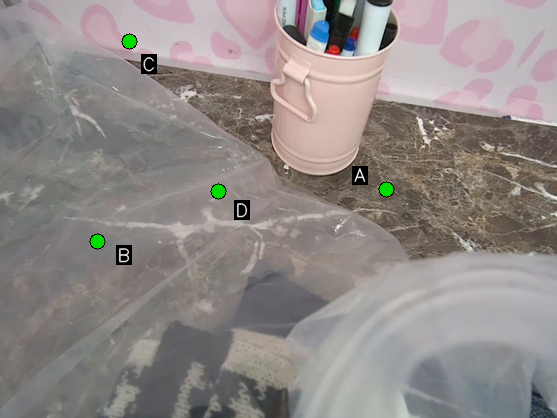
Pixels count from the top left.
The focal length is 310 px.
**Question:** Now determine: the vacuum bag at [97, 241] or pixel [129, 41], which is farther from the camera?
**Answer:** Pixel [129, 41].

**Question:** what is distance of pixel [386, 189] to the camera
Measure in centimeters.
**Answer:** 30.2 cm.

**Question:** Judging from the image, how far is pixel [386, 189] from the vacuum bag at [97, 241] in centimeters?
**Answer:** 26.1 cm.

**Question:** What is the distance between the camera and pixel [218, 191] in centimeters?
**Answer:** 29.1 cm.

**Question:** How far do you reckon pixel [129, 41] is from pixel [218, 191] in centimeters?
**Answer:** 24.9 cm.

